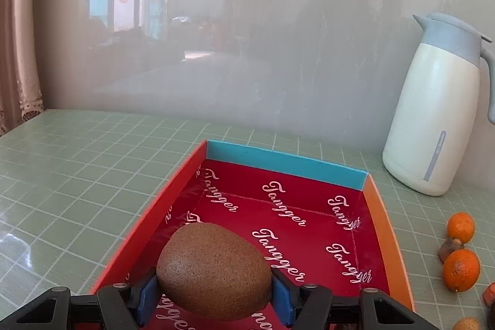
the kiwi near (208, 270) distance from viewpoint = 11.8 cm
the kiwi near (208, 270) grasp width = 5.5 cm
